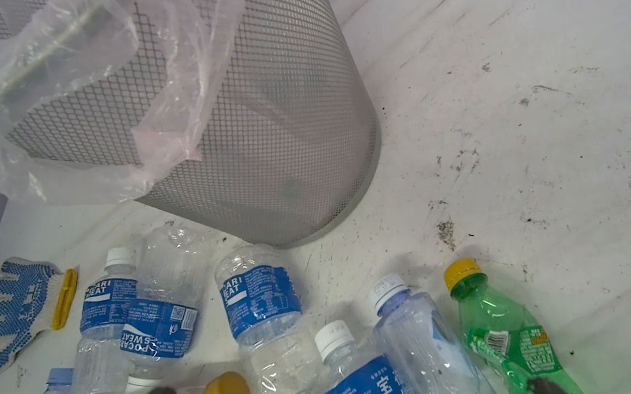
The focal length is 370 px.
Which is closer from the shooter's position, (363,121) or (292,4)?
(292,4)

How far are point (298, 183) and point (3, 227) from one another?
66.2cm

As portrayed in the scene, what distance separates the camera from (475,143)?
0.347 m

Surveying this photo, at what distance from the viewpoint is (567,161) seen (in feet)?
0.992

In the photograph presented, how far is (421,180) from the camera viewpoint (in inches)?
14.18

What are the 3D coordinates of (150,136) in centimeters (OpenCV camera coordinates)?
(-8.0, -2.8, 19.1)

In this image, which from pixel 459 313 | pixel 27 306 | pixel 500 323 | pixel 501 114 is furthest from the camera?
pixel 27 306

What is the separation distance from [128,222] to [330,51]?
405 millimetres

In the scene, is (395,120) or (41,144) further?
(395,120)

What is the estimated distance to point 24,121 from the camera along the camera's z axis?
0.513ft

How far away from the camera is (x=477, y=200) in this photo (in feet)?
1.074

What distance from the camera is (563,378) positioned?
0.245m

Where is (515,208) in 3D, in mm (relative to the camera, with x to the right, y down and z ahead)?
(177, 9, 310)

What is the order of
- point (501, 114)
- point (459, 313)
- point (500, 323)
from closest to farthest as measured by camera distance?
point (500, 323) < point (459, 313) < point (501, 114)

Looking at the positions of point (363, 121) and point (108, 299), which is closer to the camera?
point (363, 121)

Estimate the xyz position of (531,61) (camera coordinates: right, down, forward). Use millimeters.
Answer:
(216, -128, 349)

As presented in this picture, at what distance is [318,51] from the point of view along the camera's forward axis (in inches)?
10.15

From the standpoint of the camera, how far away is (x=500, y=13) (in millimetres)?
382

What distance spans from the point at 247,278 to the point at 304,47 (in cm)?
19.5

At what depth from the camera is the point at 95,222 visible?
58.0 cm

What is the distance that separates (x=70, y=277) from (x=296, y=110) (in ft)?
1.523

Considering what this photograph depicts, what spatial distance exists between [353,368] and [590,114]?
290 millimetres

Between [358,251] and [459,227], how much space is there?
9.9cm
